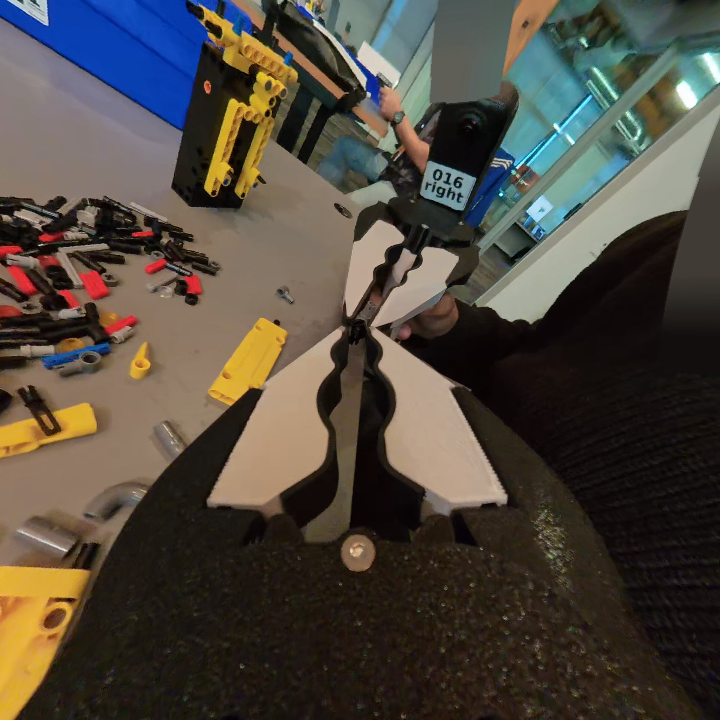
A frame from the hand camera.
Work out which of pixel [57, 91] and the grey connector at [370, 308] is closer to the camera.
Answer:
The grey connector at [370, 308].
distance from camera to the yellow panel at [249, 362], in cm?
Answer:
Roughly 18.7 cm.
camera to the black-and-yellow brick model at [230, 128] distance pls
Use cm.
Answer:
Roughly 22.1 cm.
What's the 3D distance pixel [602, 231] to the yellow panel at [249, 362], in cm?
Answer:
Roughly 318.9 cm.
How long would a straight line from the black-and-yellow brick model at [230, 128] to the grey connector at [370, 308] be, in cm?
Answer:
Roughly 18.1 cm.
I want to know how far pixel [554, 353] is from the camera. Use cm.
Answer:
Roughly 24.2 cm.
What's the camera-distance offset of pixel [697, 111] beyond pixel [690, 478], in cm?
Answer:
Roughly 187.0 cm.
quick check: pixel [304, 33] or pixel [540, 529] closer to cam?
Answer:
Pixel [540, 529].
